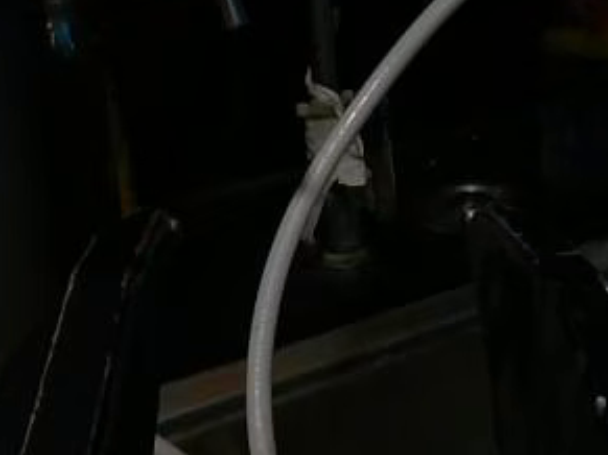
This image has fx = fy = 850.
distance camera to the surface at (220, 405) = 46.0 cm
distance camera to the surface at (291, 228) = 38.2 cm
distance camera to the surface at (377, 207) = 48.6 cm
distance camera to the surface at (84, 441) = 7.0 cm
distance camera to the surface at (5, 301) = 36.5 cm
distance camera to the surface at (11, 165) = 35.5 cm
